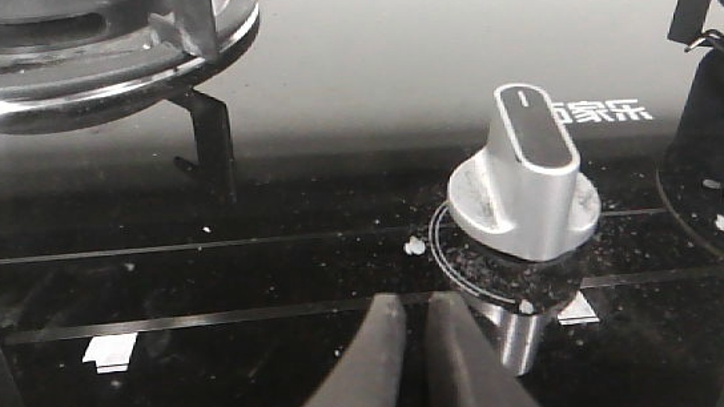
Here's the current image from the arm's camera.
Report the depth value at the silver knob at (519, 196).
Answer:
~170 millimetres.
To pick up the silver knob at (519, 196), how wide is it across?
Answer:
~39 millimetres.
